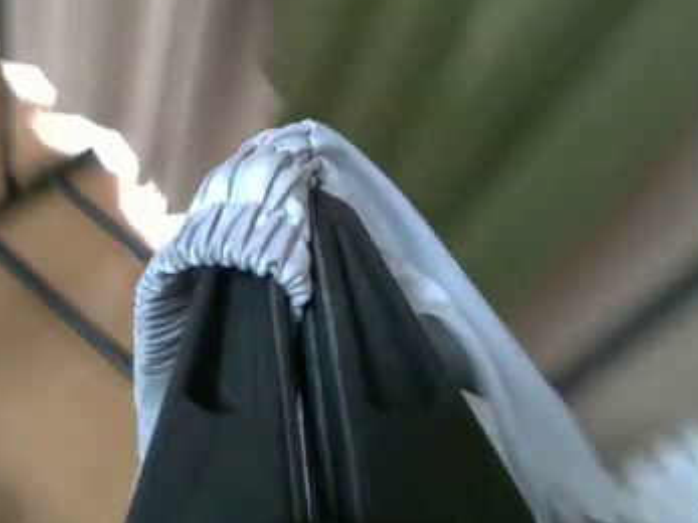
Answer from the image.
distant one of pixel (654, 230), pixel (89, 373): pixel (89, 373)
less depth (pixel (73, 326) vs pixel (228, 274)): pixel (228, 274)
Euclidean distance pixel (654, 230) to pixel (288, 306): 680mm
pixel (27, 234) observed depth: 936mm
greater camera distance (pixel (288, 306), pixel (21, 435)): pixel (21, 435)
